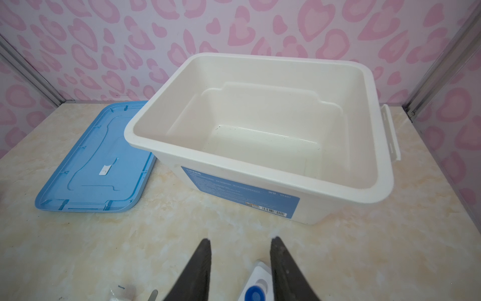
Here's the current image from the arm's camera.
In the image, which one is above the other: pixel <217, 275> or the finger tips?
The finger tips.
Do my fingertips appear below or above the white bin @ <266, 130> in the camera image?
Below.
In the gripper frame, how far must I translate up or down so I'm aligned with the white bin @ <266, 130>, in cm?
Down: 6.1 cm.
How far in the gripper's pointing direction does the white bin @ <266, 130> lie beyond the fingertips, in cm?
33.9 cm.
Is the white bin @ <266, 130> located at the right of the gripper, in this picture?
Yes.
